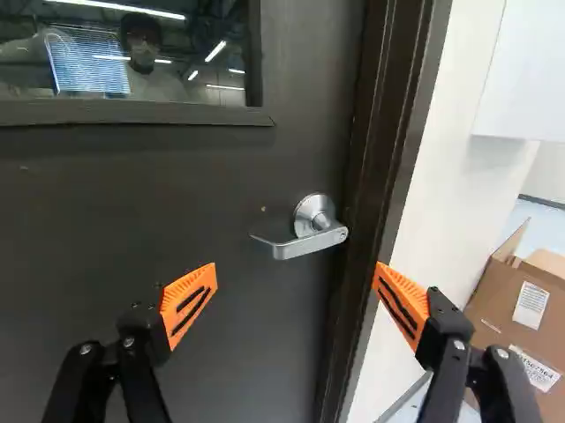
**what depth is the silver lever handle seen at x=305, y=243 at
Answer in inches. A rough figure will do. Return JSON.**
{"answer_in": 11}

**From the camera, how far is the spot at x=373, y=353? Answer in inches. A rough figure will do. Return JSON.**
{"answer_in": 21}

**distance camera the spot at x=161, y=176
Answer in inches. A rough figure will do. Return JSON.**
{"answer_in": 9}

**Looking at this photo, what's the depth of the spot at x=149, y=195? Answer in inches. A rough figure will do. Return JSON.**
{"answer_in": 9}

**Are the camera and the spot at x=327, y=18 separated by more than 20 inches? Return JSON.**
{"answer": false}

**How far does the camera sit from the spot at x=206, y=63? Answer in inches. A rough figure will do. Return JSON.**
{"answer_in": 9}

